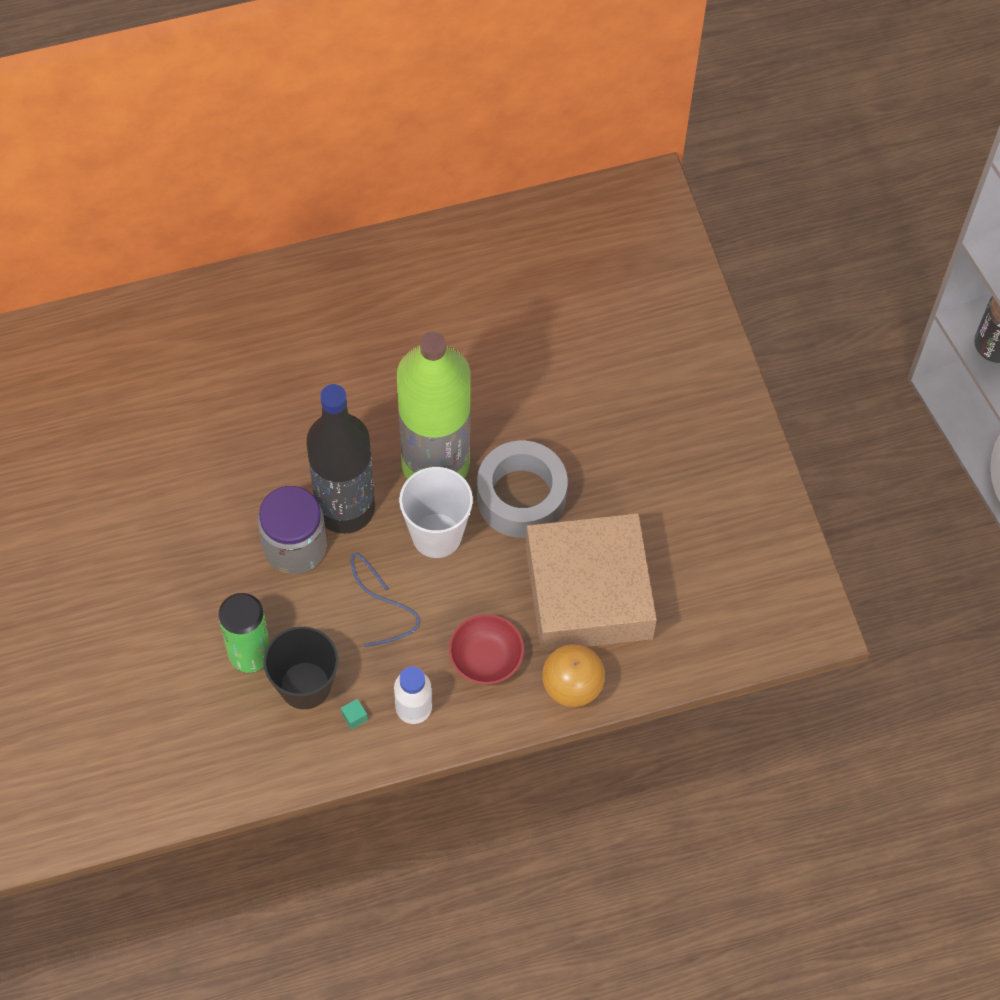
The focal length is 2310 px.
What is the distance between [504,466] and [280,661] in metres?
0.384

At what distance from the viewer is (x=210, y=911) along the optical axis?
3363 millimetres

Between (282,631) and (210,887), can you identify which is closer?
(282,631)

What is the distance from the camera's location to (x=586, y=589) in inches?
110.98

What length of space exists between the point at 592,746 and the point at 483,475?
2.373 feet

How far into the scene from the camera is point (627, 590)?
2819 millimetres

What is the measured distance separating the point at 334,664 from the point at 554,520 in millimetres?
349

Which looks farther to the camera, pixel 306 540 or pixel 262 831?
pixel 262 831

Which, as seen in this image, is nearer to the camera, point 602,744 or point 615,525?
point 615,525

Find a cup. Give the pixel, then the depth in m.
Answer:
(436, 510), 2.919 m

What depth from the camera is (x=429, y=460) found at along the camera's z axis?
286.1 cm

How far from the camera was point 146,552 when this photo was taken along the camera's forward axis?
2901 mm

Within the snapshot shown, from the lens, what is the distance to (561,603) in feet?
9.221

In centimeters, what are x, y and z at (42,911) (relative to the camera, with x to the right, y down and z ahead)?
(-66.6, 59.9, 336.0)

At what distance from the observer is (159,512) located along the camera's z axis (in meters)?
2.925

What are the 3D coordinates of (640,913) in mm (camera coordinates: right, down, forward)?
(205, 604, 3372)

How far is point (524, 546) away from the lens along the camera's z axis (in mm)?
2913

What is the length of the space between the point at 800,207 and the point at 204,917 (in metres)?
1.542

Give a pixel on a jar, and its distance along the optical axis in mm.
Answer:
(292, 530), 2806 mm
